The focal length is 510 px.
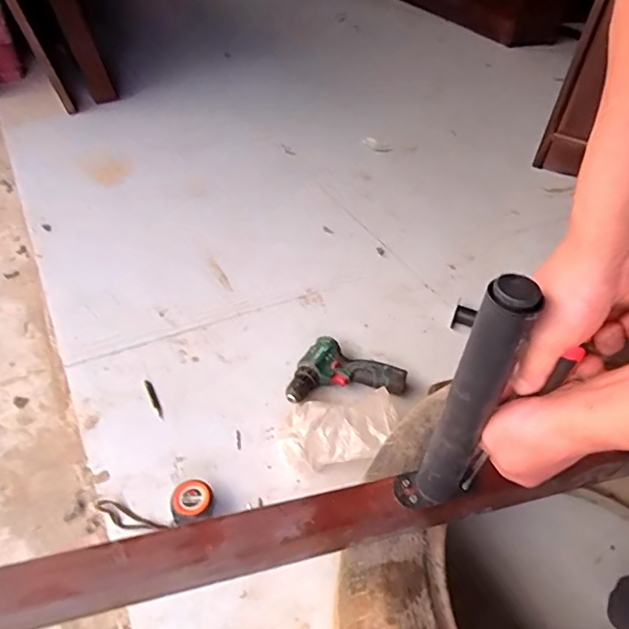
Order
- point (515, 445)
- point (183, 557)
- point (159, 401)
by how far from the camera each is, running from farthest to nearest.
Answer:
1. point (159, 401)
2. point (183, 557)
3. point (515, 445)

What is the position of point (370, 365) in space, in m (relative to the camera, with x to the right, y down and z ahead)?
(0.101, 0.092, 0.920)

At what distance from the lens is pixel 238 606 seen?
0.663 meters

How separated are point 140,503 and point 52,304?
1.770ft

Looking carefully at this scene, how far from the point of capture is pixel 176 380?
3.104ft

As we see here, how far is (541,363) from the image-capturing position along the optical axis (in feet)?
1.179

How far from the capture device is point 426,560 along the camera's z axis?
0.514 m

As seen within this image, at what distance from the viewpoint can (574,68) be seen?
149.8 centimetres

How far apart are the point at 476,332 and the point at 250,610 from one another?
1.702 ft

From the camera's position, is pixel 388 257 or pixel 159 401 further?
pixel 388 257

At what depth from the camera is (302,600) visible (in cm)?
67.3

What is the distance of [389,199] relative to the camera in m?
1.475

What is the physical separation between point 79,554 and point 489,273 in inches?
43.90

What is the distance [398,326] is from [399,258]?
0.846ft

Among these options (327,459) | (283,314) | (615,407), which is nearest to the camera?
(615,407)

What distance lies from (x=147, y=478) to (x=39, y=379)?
0.420m

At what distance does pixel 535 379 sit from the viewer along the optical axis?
14.64 inches

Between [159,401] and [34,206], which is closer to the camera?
[159,401]

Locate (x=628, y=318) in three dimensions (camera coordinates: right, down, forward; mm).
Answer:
(222, 3, 356)

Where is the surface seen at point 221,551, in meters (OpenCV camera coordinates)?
(-0.082, 0.209, 0.448)

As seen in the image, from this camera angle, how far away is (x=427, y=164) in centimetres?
174.6

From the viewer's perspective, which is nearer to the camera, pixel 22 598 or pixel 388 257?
pixel 22 598

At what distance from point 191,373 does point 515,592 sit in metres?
0.641
